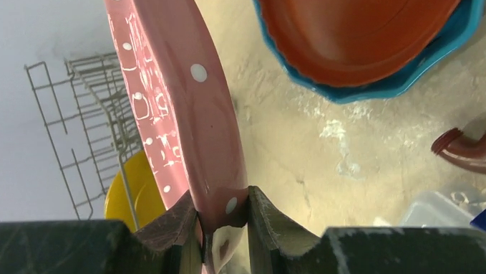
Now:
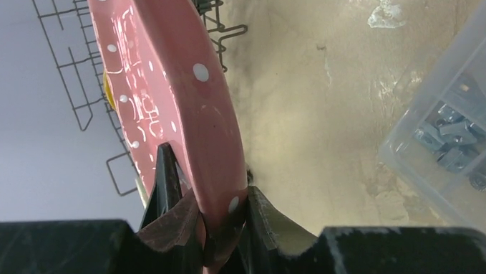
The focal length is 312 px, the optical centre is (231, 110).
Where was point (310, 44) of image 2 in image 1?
[291, 176]
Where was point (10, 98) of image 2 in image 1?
[13, 198]
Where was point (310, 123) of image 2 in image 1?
hidden
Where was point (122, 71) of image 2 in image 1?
moved
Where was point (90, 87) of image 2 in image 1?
[91, 185]
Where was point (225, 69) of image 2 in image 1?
hidden
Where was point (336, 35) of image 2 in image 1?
[311, 174]
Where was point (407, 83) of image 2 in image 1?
hidden
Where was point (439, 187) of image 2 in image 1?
out of view
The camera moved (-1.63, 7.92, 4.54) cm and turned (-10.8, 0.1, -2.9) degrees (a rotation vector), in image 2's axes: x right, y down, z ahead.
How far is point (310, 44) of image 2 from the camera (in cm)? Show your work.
In image 1: (291, 176)
Lens distortion: small
With the camera's turn undone = (291, 176) rotated by (10.8, -0.1, 2.9) degrees = (287, 119)
Shift in y = 119 − 44 = 75 px
Pixels from centre = 119 − 110 = 9 px
Depth = (focal length × move down − pixels from centre × move ahead) / shift = (312 × 7.92 − 9 × 4.54) / 75 = (2471.04 − 40.86) / 75 = 2430.18 / 75 = 32.4 cm
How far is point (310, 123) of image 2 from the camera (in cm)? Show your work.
In image 1: hidden, so can't triangulate
Depth by eye ≈ 36.4 cm
